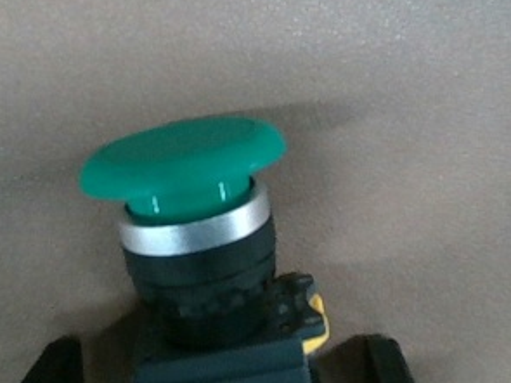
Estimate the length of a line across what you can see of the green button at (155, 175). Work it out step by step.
True span ≈ 3.6 cm
Endpoints: (82, 188), (280, 155)
Span in the image = √((280 − 82)² + (188 − 155)²) = 201 px
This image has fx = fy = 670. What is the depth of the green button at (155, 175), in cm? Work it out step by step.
Distance = focal length × true span / span in the image = 670 × 3.6 / 201 = 12.0 cm
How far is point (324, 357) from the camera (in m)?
0.15
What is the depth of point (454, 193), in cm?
15.0
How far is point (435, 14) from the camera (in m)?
0.14
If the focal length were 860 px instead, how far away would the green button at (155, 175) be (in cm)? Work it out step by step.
Distance = focal length × true span / span in the image = 860 × 3.6 / 201 = 15.4 cm
